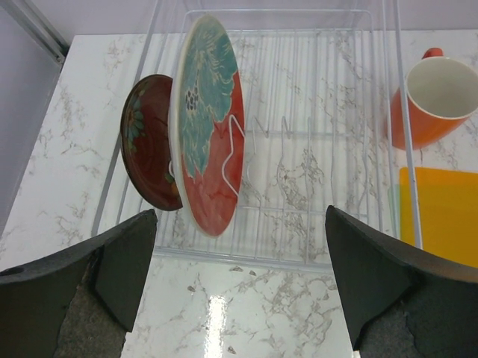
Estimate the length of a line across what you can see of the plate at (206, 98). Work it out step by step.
Physical size: about 19.2 cm
Opposite edges: (206, 15), (206, 234)
Size in the image = 234 - 15 = 219 px
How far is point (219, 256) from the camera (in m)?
0.376
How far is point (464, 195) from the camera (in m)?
0.368
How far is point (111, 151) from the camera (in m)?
0.448
